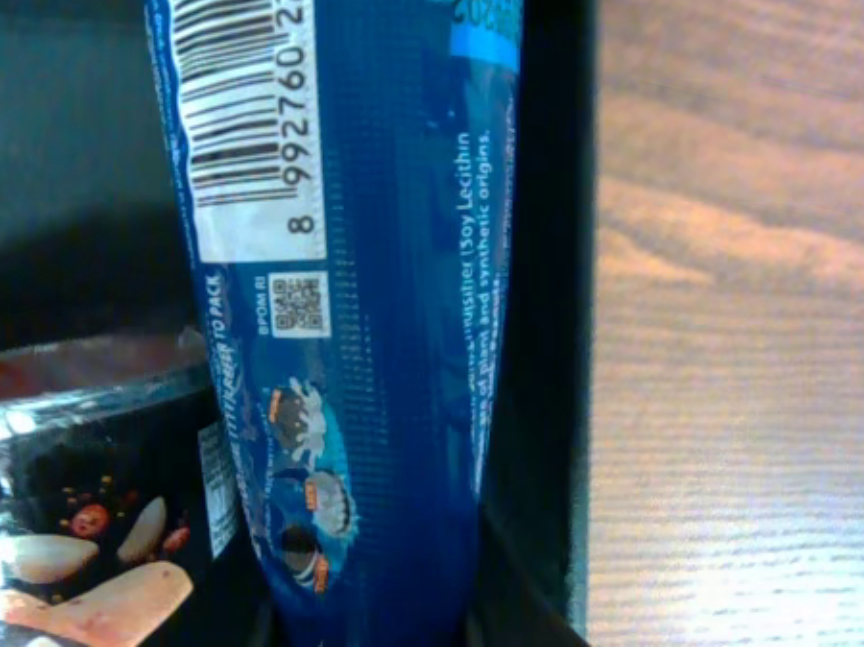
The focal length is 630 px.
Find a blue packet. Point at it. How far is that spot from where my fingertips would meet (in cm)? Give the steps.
Where the fingertips would meet: pixel (357, 523), depth ≈ 9.5 cm
Blue packet: pixel (335, 58), depth ≈ 5.6 cm
Forward = object depth - fingertip depth = 5.6 - 9.5 = -3.9 cm
Right of the fingertips ≈ -0.2 cm
Down from the fingertips ≈ -5.6 cm
Total distance = √(forward² + right² + down²) = √((-3.9)² + (-0.2)² + (-5.6)²) = 6.8 cm
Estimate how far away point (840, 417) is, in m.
0.210
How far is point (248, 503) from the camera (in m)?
0.069
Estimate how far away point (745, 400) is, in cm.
19.9
